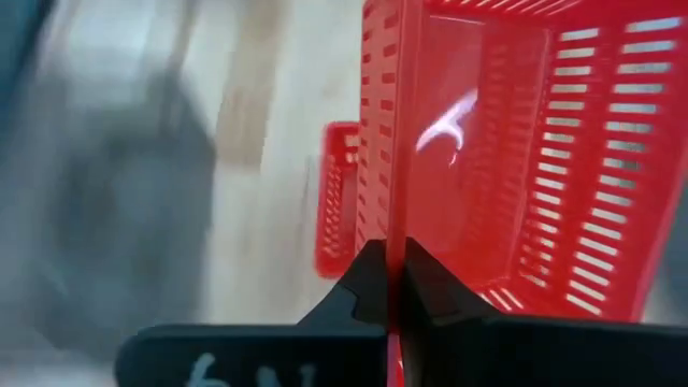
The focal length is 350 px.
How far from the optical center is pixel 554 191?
0.213 metres

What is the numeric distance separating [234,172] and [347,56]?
161mm

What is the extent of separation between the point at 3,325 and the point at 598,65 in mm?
448

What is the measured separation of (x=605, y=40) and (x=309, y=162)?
224 mm

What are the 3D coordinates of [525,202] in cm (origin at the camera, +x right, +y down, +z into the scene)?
(11.7, 0.5, 22.9)

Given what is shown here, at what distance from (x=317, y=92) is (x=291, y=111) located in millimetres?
31

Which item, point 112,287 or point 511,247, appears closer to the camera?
point 511,247

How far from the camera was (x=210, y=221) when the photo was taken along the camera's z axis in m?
0.298

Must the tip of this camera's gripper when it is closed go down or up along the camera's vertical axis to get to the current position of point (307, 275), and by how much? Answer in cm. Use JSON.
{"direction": "down", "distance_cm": 4.8}

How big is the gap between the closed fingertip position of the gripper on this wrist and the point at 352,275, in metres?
0.032

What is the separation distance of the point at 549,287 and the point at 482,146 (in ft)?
0.318

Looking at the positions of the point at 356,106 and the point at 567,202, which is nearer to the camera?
the point at 567,202

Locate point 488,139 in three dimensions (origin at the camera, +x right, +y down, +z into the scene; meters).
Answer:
(0.088, -0.035, 0.217)

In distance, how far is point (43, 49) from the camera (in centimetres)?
34.4

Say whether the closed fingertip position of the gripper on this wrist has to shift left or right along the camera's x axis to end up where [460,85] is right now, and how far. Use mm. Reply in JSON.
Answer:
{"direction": "right", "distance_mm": 57}

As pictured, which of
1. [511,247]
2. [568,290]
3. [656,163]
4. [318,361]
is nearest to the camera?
[318,361]

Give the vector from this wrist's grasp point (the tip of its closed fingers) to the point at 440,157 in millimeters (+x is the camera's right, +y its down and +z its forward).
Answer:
(46, -42, 104)

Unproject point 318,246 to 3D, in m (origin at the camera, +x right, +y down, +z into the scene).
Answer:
(-0.020, 0.037, 0.249)

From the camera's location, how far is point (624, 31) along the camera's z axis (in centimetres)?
17.8

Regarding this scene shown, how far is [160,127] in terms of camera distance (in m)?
0.323

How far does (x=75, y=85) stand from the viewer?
33.4 centimetres

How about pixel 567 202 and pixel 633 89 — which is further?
pixel 567 202

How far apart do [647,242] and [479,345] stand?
0.610ft

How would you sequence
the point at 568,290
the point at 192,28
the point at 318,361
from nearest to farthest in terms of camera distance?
the point at 318,361 < the point at 568,290 < the point at 192,28

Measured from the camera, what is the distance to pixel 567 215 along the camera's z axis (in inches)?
8.14

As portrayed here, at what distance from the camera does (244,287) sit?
0.284 metres

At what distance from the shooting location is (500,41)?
205mm
